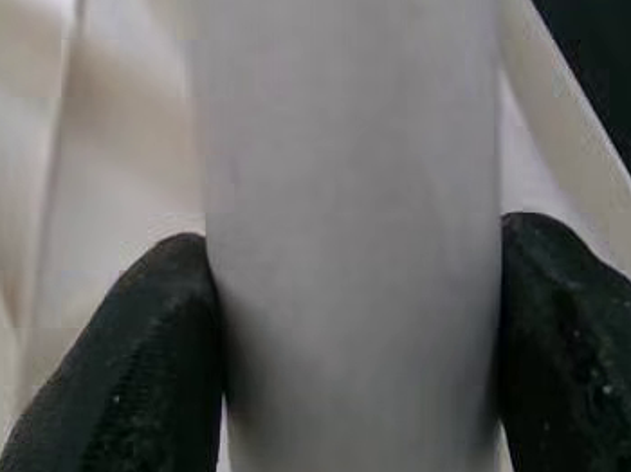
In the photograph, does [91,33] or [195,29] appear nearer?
[195,29]

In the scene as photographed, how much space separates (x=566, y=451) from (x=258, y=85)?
0.153 ft

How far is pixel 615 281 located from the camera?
0.253ft

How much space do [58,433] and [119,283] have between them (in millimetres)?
21

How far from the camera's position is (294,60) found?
0.07m

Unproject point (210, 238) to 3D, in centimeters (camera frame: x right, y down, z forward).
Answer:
(-1.2, 0.0, 8.4)

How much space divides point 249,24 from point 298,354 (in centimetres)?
3.5

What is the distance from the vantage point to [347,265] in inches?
2.97

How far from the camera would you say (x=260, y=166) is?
0.07 meters

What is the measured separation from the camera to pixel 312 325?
0.08m

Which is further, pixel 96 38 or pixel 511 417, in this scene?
pixel 96 38

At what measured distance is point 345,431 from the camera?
0.269 ft

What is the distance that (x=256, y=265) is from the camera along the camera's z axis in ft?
0.26

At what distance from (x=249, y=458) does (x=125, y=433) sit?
2.9 cm

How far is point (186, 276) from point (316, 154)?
0.02 m

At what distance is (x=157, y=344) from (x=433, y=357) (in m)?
0.03

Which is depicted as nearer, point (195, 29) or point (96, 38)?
point (195, 29)

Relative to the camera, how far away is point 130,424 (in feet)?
0.21

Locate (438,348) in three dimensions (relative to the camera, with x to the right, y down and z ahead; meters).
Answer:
(0.013, 0.012, 0.080)

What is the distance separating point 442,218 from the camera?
0.08 meters

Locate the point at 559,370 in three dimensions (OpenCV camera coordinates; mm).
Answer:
(24, 13, 72)
